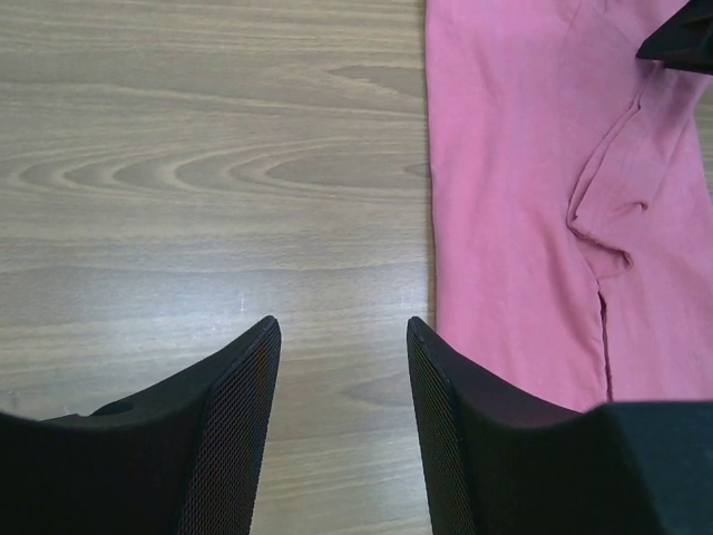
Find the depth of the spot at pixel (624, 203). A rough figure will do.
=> 33 cm.
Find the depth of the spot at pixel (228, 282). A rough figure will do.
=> 27 cm.
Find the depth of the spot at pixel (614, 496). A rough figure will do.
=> 3 cm.
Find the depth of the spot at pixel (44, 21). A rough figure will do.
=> 27 cm.
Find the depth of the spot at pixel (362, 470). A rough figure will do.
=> 27 cm.
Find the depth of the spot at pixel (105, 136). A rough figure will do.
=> 27 cm.
